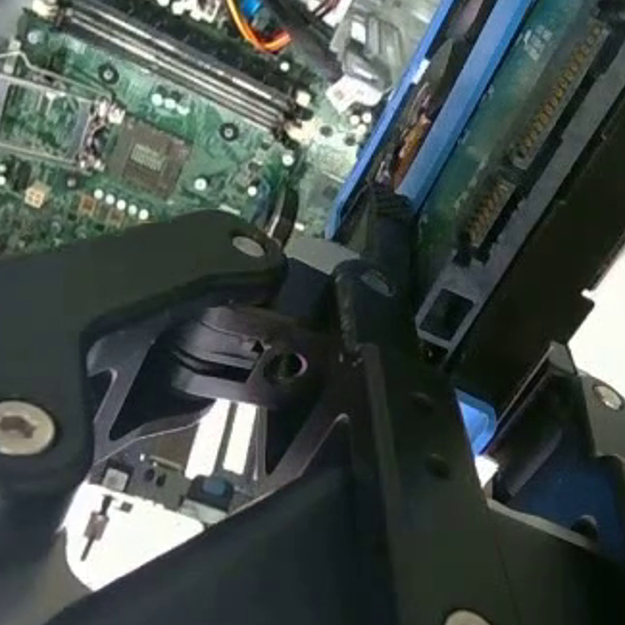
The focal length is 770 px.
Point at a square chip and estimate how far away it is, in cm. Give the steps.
Location: (147, 160)
Opposite edges: (116, 145), (182, 173)
Size in pixels = √((182 − 116)² + (173 − 145)²) = 72 px
Real size ≈ 4.2 cm
Depth = focal length × real size ÷ size in pixels = 770 × 4.2 ÷ 72 = 44.9 cm
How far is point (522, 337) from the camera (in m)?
0.128
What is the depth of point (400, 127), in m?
0.187
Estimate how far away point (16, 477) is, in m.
0.062
